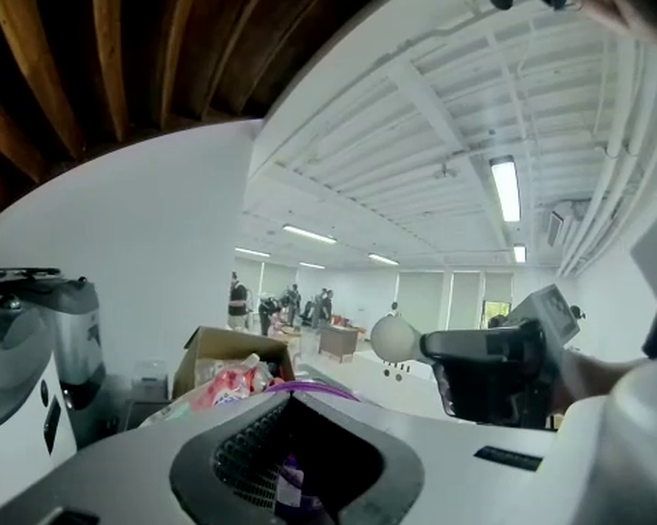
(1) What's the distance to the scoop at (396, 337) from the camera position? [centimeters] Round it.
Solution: 20 cm.
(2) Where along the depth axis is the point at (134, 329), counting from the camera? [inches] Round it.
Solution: 34 in.
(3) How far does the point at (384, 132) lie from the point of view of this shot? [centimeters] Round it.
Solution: 173 cm.
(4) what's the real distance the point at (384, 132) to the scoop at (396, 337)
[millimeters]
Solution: 2004 mm.
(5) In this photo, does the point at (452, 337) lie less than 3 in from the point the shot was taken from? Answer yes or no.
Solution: No.
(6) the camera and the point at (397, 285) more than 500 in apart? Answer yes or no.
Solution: No.
